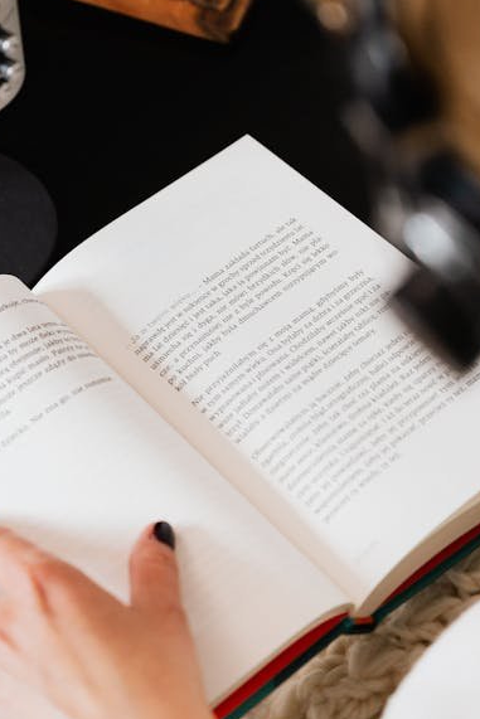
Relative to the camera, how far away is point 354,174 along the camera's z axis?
0.88m

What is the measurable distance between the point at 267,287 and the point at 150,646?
243mm

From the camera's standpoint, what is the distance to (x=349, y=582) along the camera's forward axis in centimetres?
71

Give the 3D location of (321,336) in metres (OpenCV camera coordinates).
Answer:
(0.05, -0.01, 0.79)

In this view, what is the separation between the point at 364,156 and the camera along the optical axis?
887 millimetres

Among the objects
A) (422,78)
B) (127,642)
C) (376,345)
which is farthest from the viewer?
(376,345)

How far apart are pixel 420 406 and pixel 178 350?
0.14 m

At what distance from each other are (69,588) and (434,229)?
0.99 feet

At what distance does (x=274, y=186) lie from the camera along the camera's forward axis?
0.87m

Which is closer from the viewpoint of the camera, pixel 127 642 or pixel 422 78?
pixel 422 78

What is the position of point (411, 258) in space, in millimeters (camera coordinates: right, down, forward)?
(103, -61, 839)

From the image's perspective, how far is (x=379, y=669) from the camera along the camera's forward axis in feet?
2.54

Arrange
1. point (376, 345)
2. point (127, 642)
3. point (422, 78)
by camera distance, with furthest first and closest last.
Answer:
point (376, 345) → point (127, 642) → point (422, 78)

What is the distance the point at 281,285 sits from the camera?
82 cm

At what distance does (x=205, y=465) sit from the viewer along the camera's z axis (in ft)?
2.41

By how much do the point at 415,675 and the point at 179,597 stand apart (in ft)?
0.40

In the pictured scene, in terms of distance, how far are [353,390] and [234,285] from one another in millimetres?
98

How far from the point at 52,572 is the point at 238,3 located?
0.44 metres

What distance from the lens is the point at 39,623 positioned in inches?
26.0

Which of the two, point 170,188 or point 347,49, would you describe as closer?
point 347,49

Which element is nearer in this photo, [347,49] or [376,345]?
[347,49]

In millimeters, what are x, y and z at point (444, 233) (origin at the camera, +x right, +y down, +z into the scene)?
(65, -40, 446)

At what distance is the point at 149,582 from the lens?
2.19ft
